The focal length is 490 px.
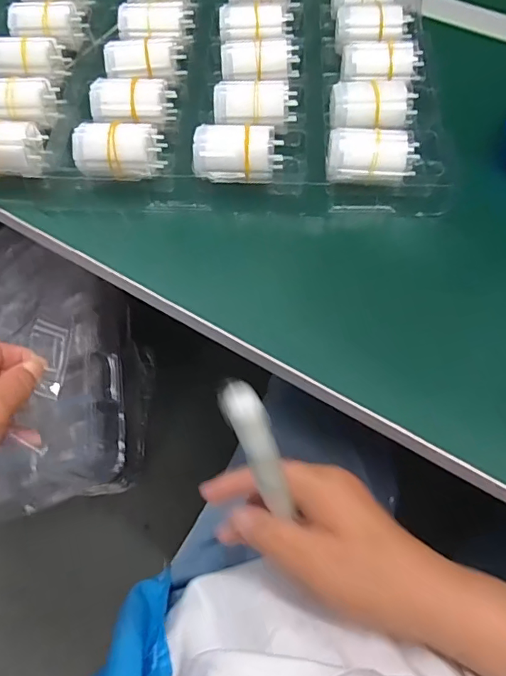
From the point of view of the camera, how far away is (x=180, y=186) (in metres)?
0.38

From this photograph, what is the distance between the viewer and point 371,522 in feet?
0.90

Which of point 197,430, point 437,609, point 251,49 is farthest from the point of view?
point 197,430

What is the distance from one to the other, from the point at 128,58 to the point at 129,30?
49 mm

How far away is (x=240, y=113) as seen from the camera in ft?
1.25

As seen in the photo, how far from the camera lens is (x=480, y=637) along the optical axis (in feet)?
0.85

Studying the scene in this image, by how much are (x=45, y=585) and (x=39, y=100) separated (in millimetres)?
796

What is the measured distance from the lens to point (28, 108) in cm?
38.3

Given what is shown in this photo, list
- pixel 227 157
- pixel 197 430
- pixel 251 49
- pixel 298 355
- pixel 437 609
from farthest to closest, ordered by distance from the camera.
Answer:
pixel 197 430, pixel 298 355, pixel 251 49, pixel 227 157, pixel 437 609

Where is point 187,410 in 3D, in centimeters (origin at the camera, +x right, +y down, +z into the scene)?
(-13.5, 15.1, 102.0)

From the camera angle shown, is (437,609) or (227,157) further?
(227,157)

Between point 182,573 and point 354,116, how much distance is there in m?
0.39

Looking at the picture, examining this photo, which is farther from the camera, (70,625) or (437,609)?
(70,625)

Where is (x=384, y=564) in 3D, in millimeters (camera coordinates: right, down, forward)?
(71, 121, 266)

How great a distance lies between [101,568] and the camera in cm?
86.6

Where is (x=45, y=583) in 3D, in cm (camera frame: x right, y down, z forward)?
(-36.0, 42.5, 85.2)

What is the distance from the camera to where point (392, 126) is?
1.257 ft

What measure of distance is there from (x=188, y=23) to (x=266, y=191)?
18.8 centimetres

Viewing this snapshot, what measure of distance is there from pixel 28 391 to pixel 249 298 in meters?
0.19

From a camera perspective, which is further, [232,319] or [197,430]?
[197,430]

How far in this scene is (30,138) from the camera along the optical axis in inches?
14.38

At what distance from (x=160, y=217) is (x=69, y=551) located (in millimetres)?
710

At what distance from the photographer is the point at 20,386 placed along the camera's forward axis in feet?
1.07
